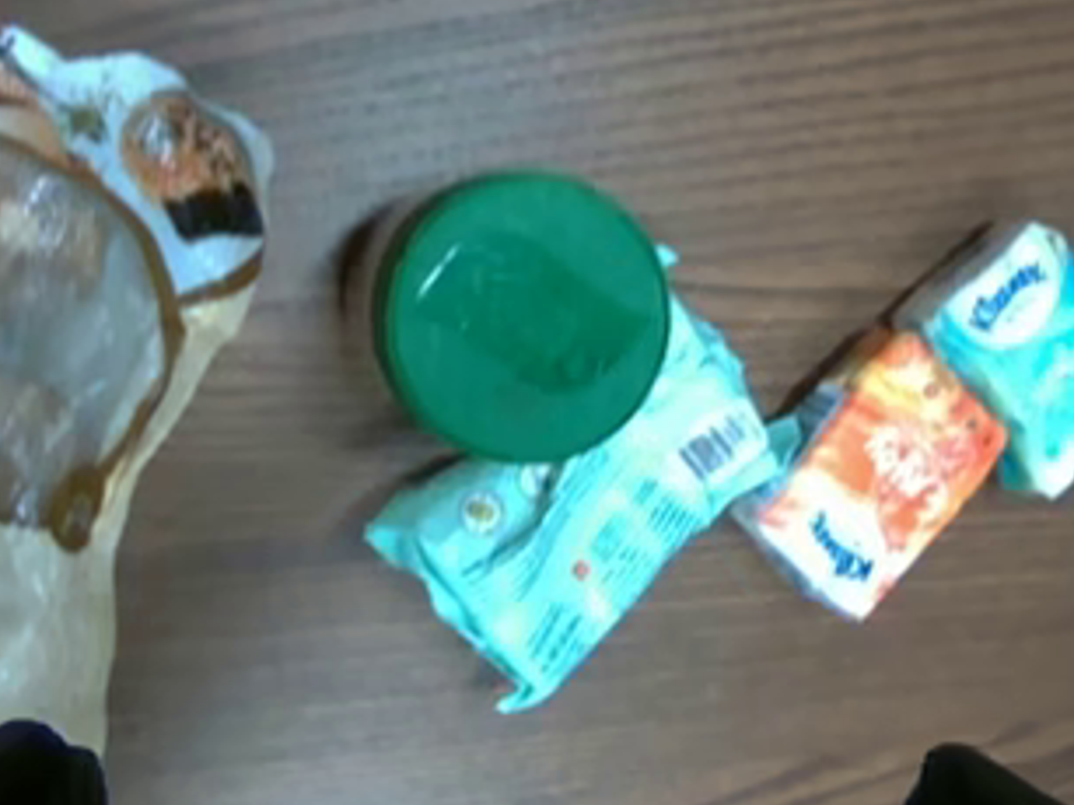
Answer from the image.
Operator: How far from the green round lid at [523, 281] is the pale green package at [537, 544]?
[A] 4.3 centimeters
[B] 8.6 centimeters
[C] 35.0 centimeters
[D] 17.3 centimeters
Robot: [B]
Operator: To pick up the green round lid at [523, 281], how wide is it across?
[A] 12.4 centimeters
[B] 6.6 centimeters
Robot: [B]
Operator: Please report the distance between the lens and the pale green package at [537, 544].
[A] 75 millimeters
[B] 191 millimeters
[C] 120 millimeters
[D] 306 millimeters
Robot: [D]
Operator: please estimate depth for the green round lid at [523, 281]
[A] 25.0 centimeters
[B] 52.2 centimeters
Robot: [A]
